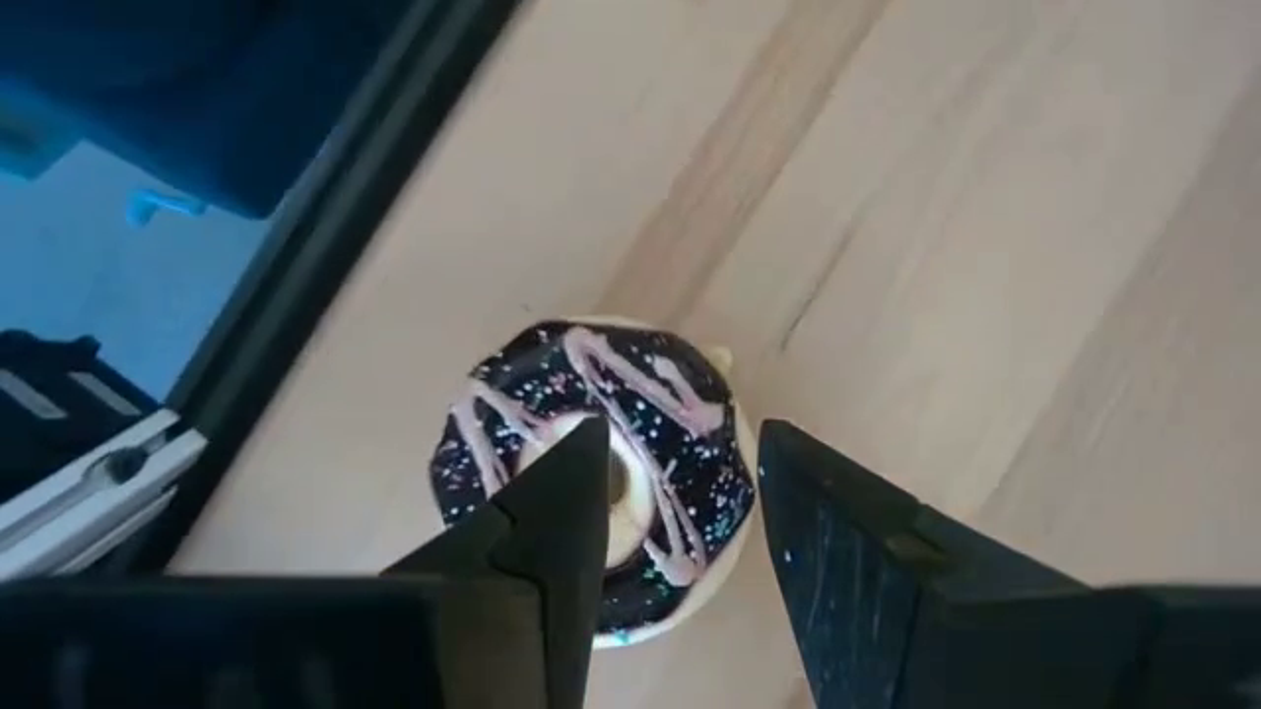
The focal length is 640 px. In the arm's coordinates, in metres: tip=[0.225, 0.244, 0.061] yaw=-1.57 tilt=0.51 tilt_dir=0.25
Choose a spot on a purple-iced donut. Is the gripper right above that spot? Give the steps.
Purple-iced donut: at (576, 371)
Spot straight below the gripper: (698, 457)
Offset right in the picture ≈ -0.030 m
Offset up in the picture ≈ 0.021 m
Picture right, in the arm's axes = (cos(yaw), sin(yaw)) = (cos(-1.57), sin(-1.57)) = (0.001, -1.000)
Picture up, in the arm's axes = (-sin(yaw), cos(yaw)) = (1.000, 0.001)
Move = offset right × picture right + offset up × picture up = -0.030 × (0.001, -1.000) + 0.021 × (1.000, 0.001) = (0.021, 0.030) m
Goal = tip + move = (0.225, 0.244) + (0.021, 0.030) = (0.246, 0.274) m
Length of the move = √(0.021² + 0.030²) = 0.037 m
Lined up (within 0.02 m)? 0.037 ≥ 0.02, so no
